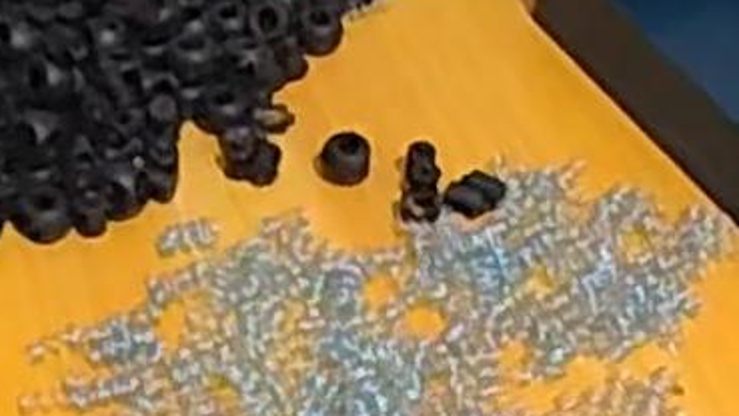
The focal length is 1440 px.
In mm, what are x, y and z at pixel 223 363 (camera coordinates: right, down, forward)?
(-42, 45, 414)

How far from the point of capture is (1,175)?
458 mm

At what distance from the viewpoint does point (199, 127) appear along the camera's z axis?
0.488 meters

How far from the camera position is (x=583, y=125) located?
19.89 inches

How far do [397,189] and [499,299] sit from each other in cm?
5.8

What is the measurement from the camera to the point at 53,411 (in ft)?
1.325

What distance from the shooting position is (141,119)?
47.9cm

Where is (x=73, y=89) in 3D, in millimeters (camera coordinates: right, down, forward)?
(-97, -39, 472)

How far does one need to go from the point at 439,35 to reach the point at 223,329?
171 millimetres

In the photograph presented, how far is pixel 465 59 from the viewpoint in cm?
53.5

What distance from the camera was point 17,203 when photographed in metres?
0.454

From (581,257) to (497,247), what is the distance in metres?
0.027

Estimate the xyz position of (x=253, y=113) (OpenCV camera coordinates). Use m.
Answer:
(-0.040, -0.032, 0.495)

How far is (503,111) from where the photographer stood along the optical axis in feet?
1.685

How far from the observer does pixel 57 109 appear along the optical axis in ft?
1.539
